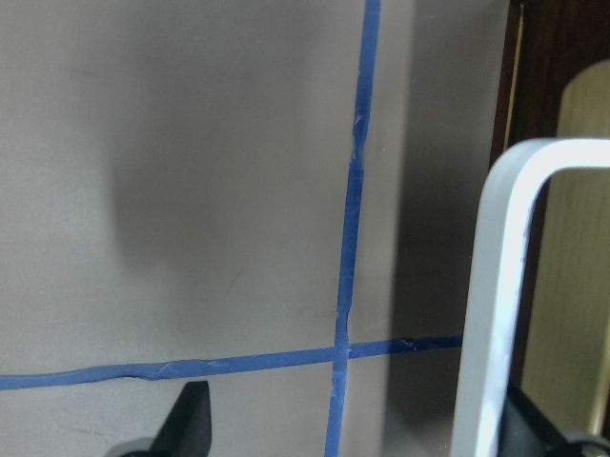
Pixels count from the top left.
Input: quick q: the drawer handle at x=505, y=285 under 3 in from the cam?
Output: nope
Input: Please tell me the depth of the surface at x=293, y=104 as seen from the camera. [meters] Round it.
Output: roughly 0.25 m
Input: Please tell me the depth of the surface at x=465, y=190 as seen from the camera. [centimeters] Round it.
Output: roughly 29 cm
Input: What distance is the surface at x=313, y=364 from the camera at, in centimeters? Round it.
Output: roughly 28 cm
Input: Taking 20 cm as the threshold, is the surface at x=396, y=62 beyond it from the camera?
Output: yep
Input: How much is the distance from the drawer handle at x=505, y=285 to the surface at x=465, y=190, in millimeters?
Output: roughly 152 mm
